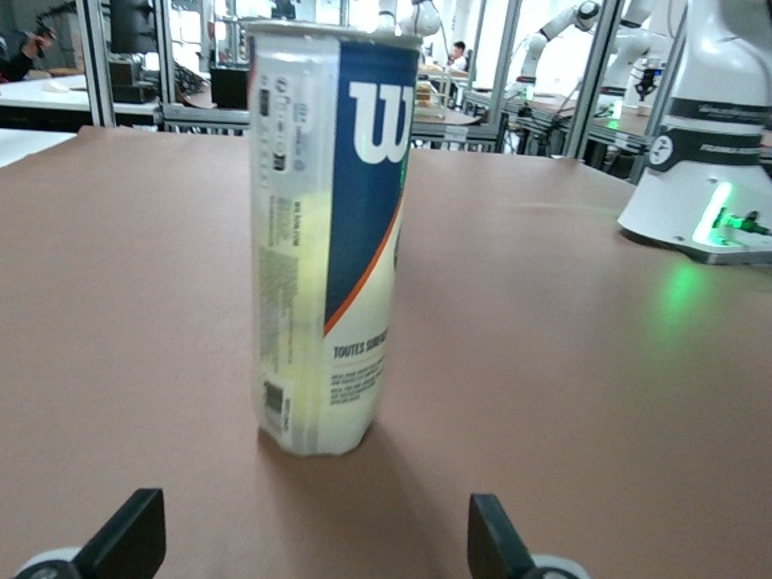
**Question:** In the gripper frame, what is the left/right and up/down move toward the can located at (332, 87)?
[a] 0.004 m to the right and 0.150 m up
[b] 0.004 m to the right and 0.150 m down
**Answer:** [a] 0.004 m to the right and 0.150 m up

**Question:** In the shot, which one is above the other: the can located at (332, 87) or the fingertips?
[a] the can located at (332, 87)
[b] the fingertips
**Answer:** [a] the can located at (332, 87)

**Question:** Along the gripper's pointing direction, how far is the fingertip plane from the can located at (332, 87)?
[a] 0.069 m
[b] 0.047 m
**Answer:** [b] 0.047 m

